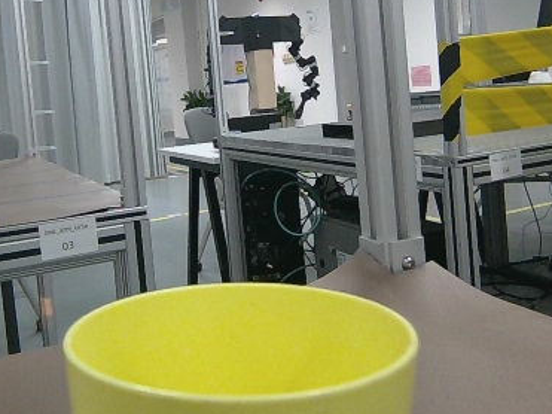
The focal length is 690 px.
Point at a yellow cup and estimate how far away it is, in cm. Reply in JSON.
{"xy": [195, 396], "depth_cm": 15.2}
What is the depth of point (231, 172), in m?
2.37
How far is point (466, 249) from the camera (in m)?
1.31
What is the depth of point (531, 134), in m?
1.52
